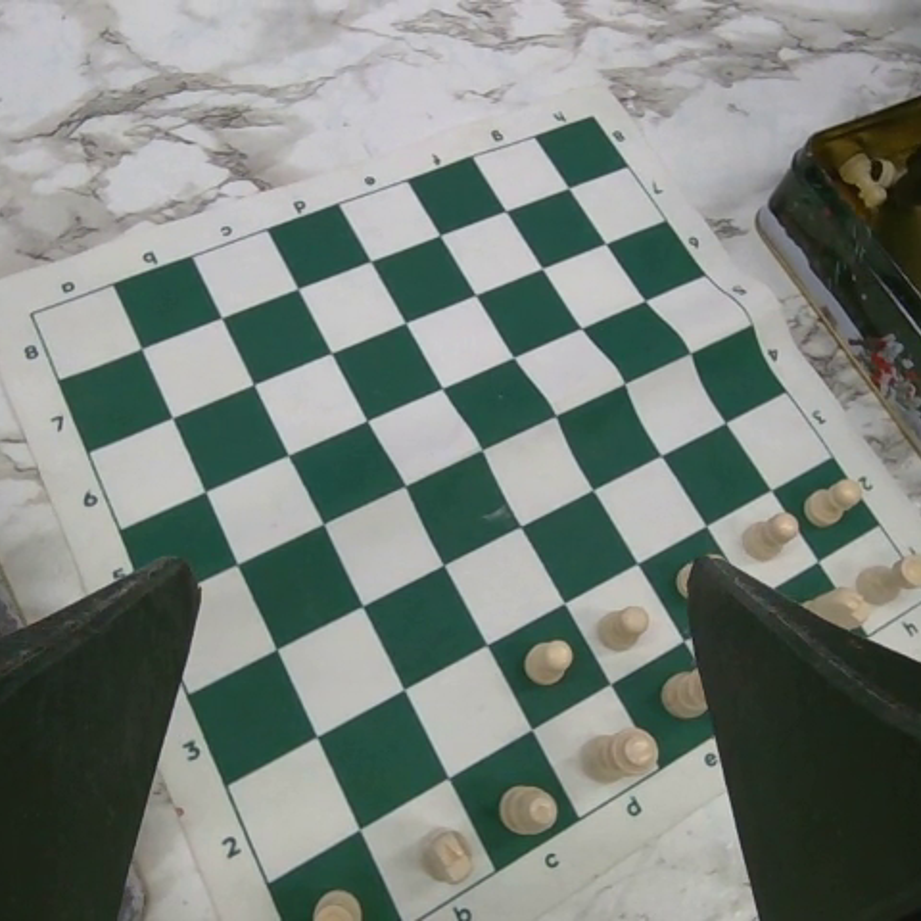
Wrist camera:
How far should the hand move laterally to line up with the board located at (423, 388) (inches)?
It's 0.6 in left.
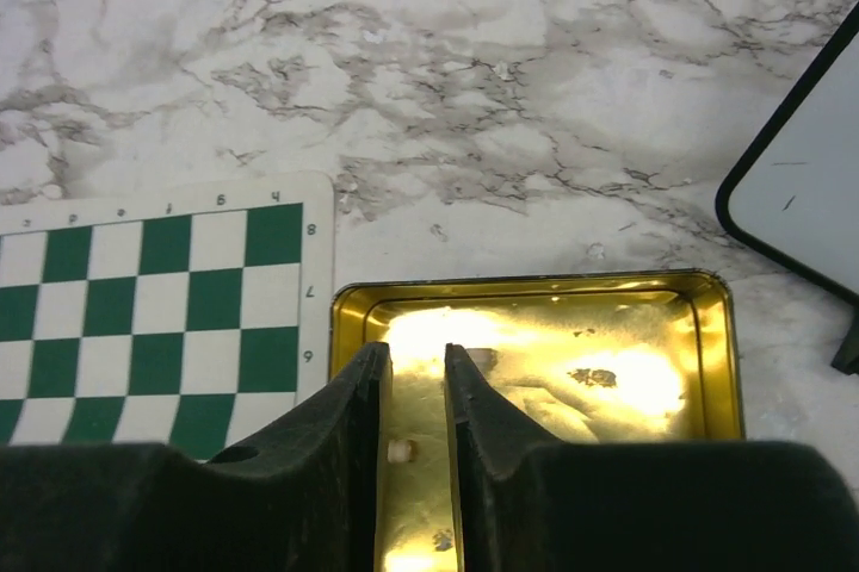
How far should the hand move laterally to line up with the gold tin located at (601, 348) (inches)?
It's 3.5 in right.
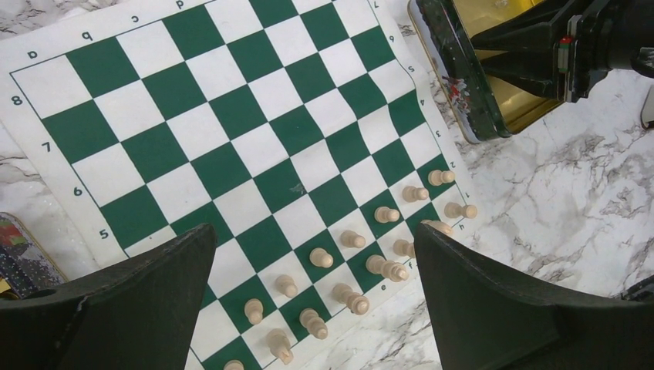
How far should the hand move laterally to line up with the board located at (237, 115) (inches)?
It's 2.8 in left.
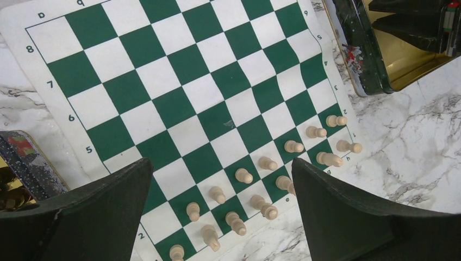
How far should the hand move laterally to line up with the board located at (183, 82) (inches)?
It's 1.9 in left.
